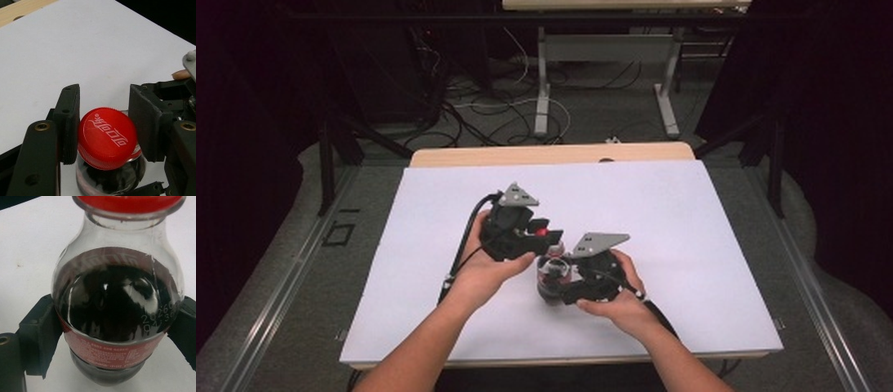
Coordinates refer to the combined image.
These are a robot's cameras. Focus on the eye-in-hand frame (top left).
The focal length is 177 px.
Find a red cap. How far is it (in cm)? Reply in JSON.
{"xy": [107, 136], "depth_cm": 7.9}
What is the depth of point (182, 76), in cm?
16.3
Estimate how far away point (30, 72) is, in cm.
34.6
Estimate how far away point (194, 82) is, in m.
0.123
